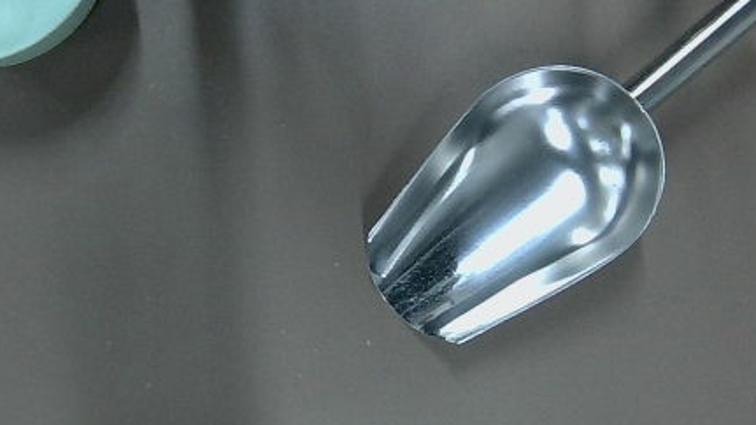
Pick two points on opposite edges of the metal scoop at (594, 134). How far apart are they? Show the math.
True span: about 8.5 cm
Endpoints: (553, 65), (647, 223)
Span in pixels = sqrt((647 - 553)^2 + (223 - 65)^2) = 184 px
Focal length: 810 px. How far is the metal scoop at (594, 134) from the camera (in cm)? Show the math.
Distance from the camera = focal length * true span / span in pixels = 810 * 8.5 / 184 = 37.4 cm
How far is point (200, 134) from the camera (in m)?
0.42
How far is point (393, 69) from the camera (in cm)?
42.2
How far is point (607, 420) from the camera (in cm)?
40.4
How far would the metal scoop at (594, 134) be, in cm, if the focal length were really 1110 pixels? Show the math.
Distance from the camera = focal length * true span / span in pixels = 1110 * 8.5 / 184 = 51.3 cm
